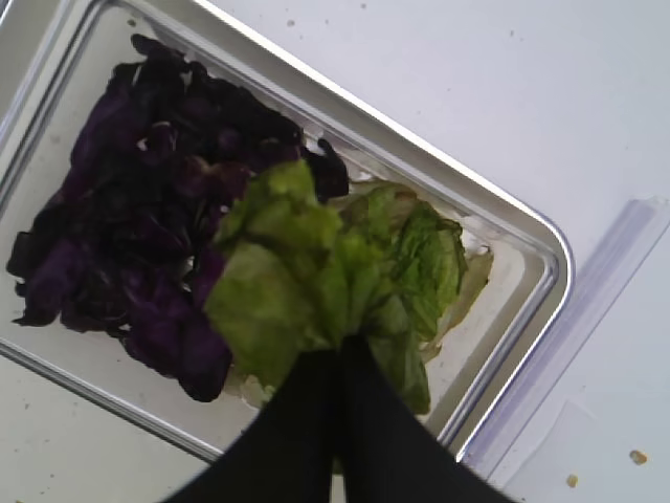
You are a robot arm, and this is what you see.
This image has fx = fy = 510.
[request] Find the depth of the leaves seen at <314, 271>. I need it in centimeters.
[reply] 10.8 centimeters.
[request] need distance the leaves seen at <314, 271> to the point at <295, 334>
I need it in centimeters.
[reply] 1.4 centimeters.
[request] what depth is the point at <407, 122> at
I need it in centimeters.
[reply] 22.9 centimeters.
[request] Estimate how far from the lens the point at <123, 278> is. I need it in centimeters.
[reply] 21.1 centimeters.
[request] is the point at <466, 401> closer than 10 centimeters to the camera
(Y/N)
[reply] N.
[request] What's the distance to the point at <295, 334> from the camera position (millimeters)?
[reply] 107 millimeters.
